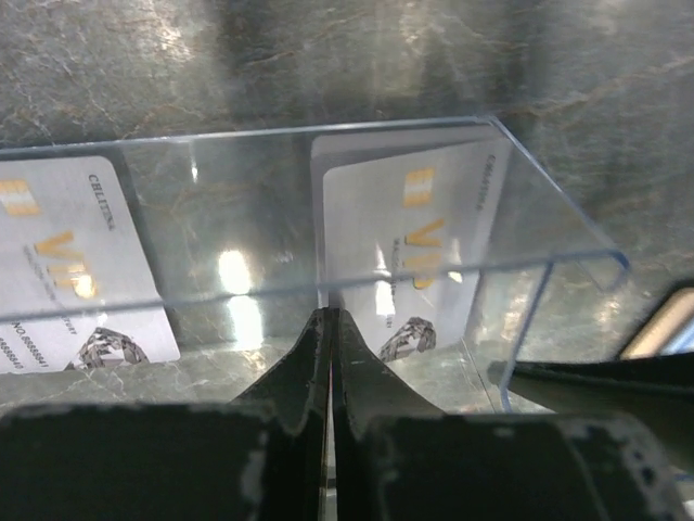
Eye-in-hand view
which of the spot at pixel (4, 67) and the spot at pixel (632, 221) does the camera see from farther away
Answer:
the spot at pixel (632, 221)
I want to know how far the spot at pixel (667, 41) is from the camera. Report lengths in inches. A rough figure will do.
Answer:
5 inches
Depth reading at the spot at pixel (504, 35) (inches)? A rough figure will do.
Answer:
5 inches
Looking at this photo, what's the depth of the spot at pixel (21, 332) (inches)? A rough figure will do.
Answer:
7 inches
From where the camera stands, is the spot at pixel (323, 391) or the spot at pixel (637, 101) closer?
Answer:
the spot at pixel (323, 391)
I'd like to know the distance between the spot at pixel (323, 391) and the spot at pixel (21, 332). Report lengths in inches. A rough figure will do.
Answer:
5 inches
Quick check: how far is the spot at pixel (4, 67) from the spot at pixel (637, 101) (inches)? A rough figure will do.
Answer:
7 inches
